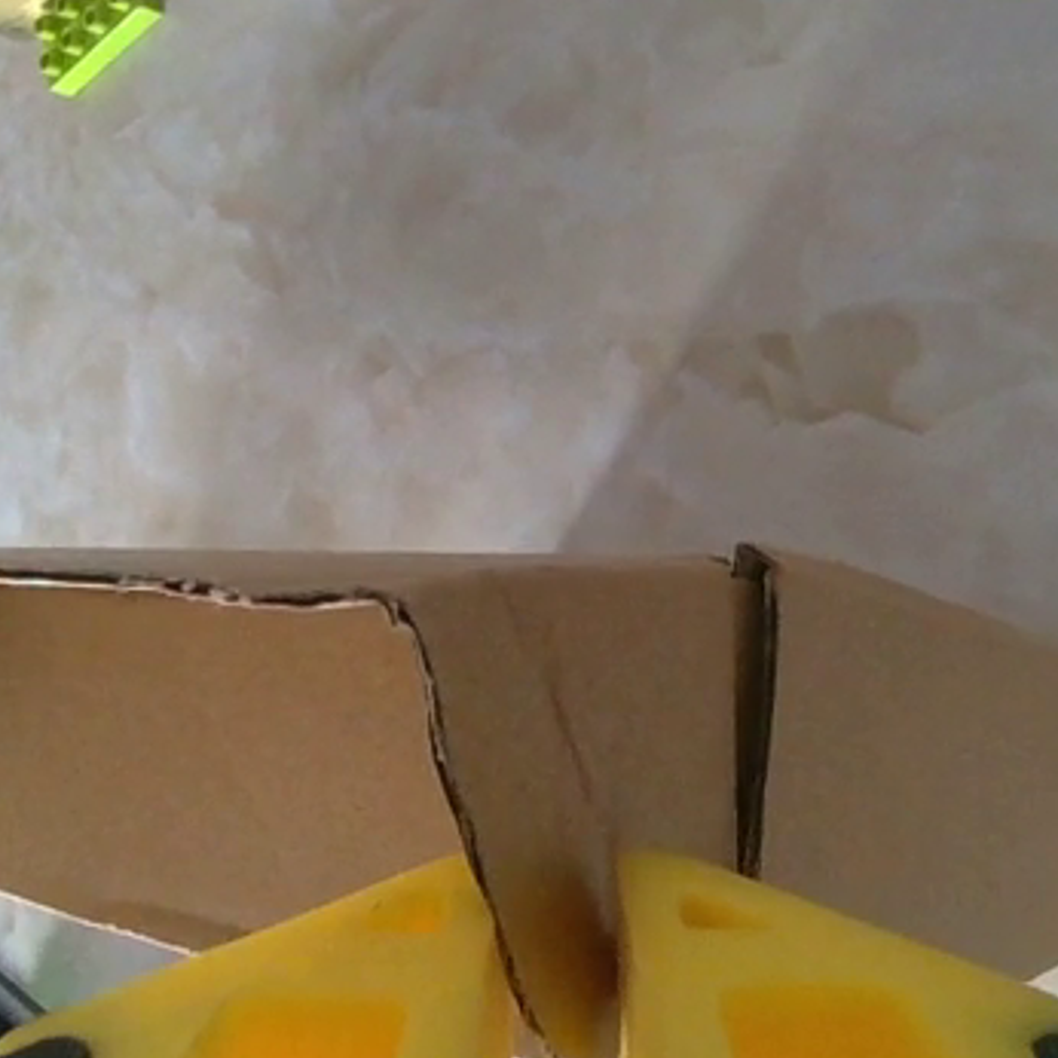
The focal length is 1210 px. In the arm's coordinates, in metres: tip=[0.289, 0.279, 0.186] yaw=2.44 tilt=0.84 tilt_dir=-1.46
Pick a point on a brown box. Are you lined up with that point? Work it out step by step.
Brown box: pixel (184, 747)
Spot straight below the gripper: (831, 814)
Offset right in the image ≈ -0.079 m
Offset up in the image ≈ 0.004 m
Image right, in the arm's axes = (cos(yaw), sin(yaw)) = (cos(2.44), sin(2.44)) = (-0.764, 0.645)
Image up, in the arm's axes = (-sin(yaw), cos(yaw)) = (-0.645, -0.764)
Move = offset right × image right + offset up × image up = -0.079 × (-0.764, 0.645) + 0.004 × (-0.645, -0.764) = (0.058, -0.054) m
New position = tip + move = (0.289, 0.279) + (0.058, -0.054) = (0.347, 0.225) m
Distance to move = √(0.058² + (-0.054)²) = 0.079 m
Lined up (within 0.02 m)? 0.079 ≥ 0.02, so no
